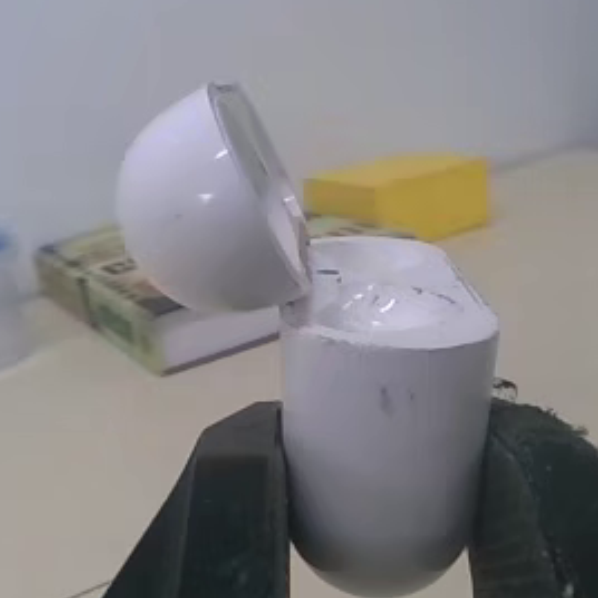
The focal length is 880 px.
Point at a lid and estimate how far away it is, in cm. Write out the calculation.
Position in the image: (206, 199)
Opposite edges: (159, 115), (258, 307)
Size in pixels = sqrt((258 - 159)^2 + (307 - 115)^2) = 216 px
True size: about 1.9 cm
Depth = focal length * true size / size in pixels = 880 * 1.9 / 216 = 7.7 cm
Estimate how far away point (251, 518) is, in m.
0.07
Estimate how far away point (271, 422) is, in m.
0.09
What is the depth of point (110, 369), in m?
0.46
